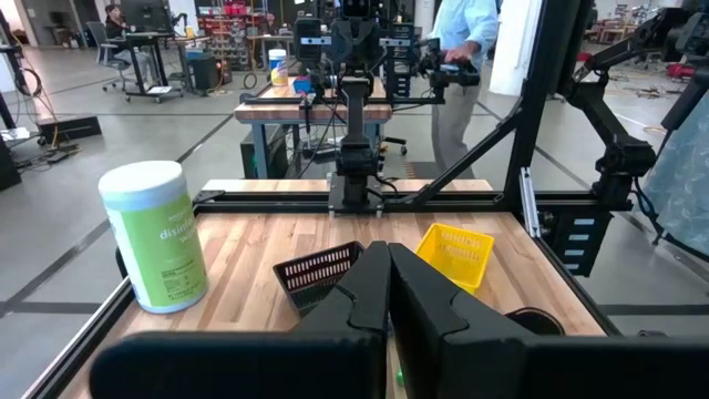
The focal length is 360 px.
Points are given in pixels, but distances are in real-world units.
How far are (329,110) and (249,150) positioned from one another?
33.50 inches

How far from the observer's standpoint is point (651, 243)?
218.6 centimetres

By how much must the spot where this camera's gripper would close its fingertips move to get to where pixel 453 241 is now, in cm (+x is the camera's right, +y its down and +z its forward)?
(17.0, 5.2, 55.8)

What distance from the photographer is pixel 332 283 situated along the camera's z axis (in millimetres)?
614

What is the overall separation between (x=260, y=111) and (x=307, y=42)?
122.4cm

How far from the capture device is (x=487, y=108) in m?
4.137

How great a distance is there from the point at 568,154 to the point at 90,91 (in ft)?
20.988

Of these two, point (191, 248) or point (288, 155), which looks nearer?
point (191, 248)

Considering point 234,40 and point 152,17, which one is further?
point 234,40

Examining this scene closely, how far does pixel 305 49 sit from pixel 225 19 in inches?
218.55

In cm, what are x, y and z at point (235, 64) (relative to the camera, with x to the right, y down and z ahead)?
(-190.8, -217.1, 562.6)

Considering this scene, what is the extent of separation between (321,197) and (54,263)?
79.52 inches

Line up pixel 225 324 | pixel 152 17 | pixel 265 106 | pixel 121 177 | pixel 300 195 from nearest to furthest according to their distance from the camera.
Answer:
1. pixel 121 177
2. pixel 225 324
3. pixel 300 195
4. pixel 265 106
5. pixel 152 17

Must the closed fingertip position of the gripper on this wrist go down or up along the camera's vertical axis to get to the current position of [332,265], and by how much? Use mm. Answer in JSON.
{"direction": "down", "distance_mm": 88}

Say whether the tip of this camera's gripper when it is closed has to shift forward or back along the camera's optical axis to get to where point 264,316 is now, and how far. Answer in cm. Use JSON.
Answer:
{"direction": "forward", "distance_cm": 43.6}

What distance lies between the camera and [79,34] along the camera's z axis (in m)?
5.286

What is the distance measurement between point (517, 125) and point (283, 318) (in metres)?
0.585

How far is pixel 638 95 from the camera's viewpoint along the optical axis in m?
4.591

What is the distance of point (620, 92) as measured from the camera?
4.790 metres

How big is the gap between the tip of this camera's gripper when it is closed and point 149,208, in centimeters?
45.6

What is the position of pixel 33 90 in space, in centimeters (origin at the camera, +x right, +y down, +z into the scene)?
(-414.5, -144.4, 456.4)

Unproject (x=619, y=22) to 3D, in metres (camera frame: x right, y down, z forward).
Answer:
(3.350, -2.291, 4.519)

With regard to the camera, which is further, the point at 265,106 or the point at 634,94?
the point at 634,94

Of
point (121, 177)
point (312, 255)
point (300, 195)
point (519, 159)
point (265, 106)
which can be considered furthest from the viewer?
point (265, 106)

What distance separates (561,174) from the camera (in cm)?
289.3

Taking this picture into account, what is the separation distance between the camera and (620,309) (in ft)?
5.555

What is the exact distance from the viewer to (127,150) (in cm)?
356.4
